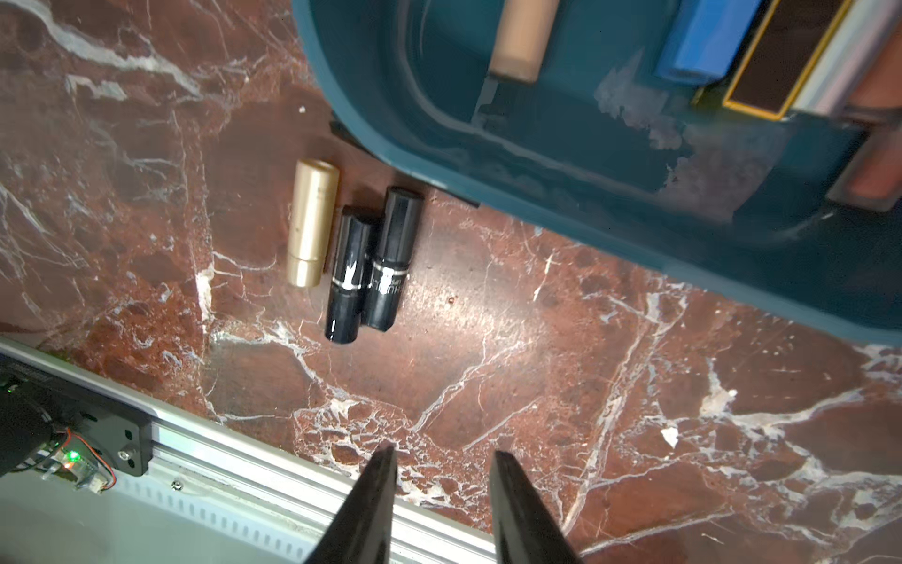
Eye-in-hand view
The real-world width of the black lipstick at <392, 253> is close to 2.0 cm.
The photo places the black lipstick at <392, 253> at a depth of 16.5 cm.
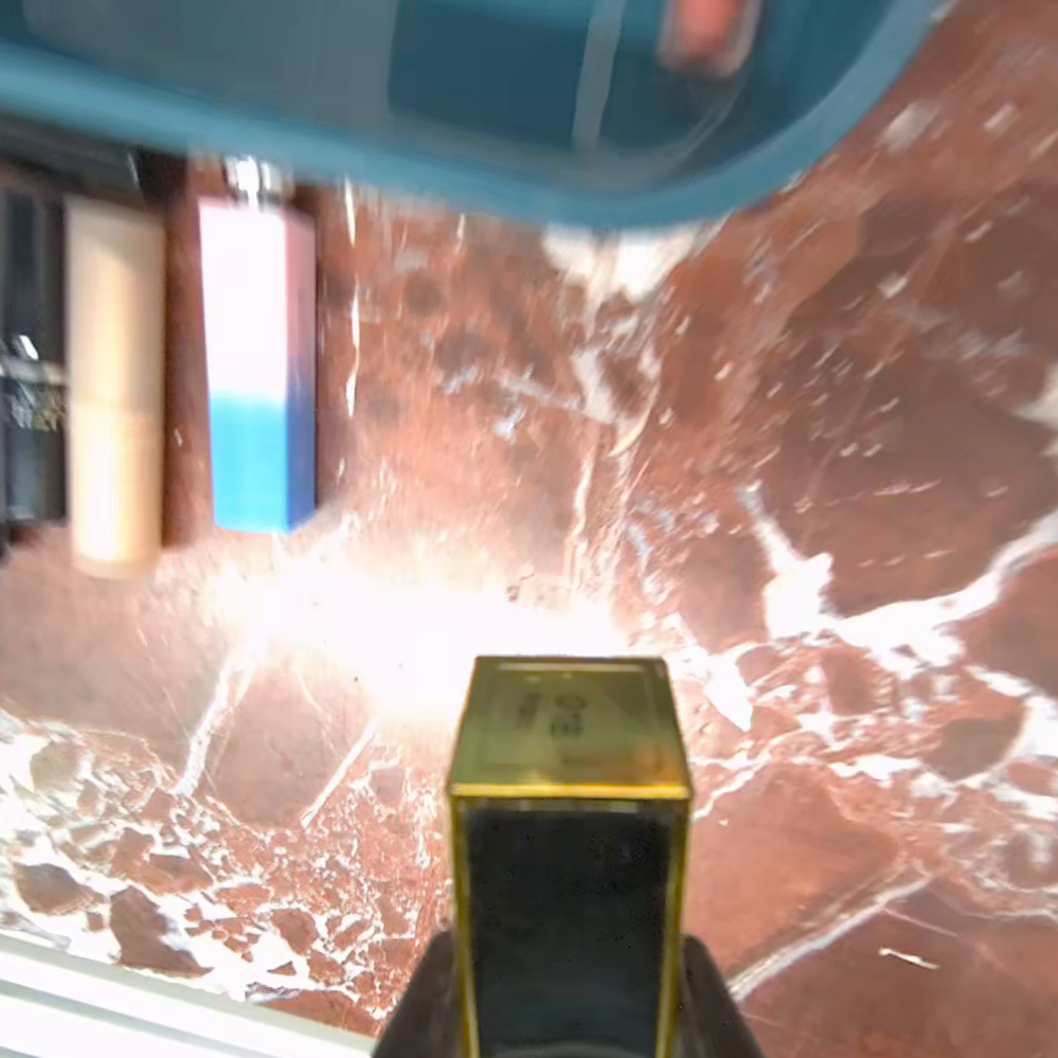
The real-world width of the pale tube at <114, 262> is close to 2.1 cm.
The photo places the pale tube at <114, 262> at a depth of 16.7 cm.
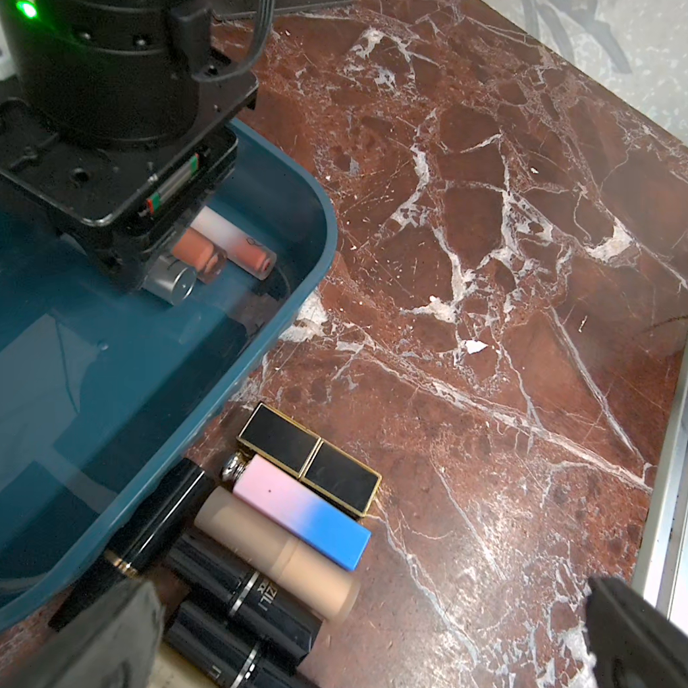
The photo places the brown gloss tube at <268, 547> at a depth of 21.0 cm.
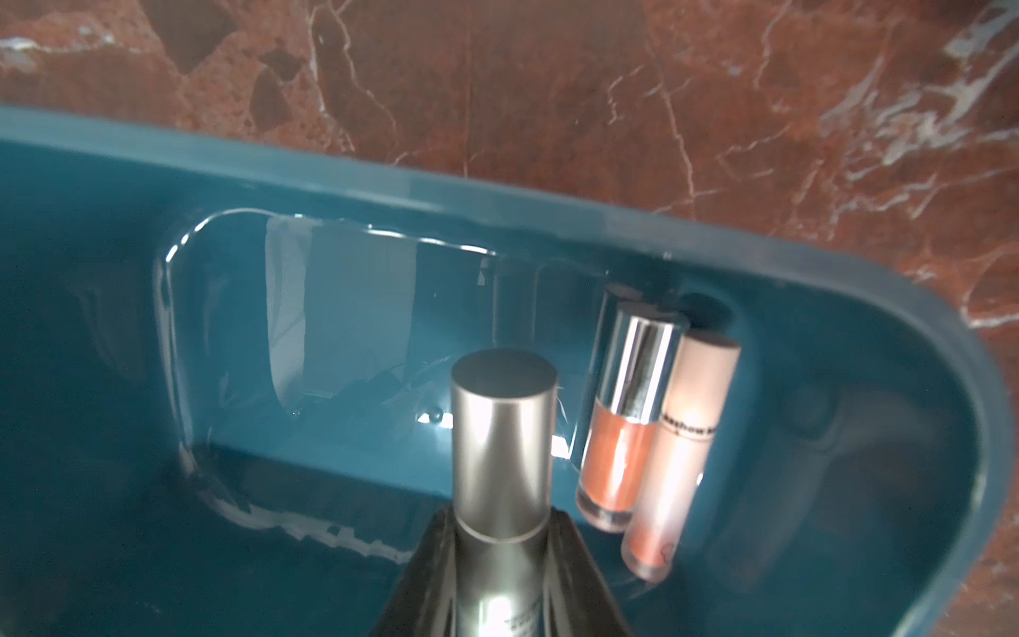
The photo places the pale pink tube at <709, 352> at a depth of 11.1 cm.
